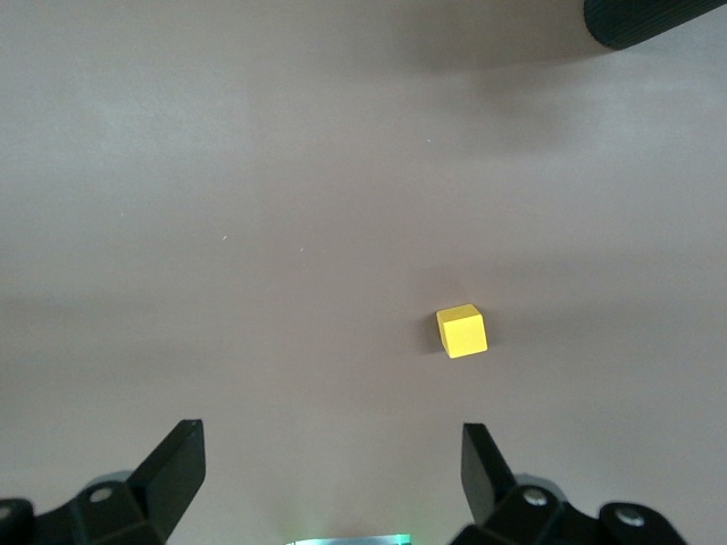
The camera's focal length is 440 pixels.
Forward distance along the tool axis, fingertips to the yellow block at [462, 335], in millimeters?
379 millimeters ahead.
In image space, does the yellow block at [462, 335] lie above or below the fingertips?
The yellow block at [462, 335] appears above the fingertips in the picture.
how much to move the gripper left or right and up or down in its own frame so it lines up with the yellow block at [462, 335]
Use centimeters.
The gripper should go 13.5 centimeters right and 6.1 centimeters down.
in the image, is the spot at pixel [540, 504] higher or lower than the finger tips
In the image, the spot at pixel [540, 504] appears lower than the finger tips.
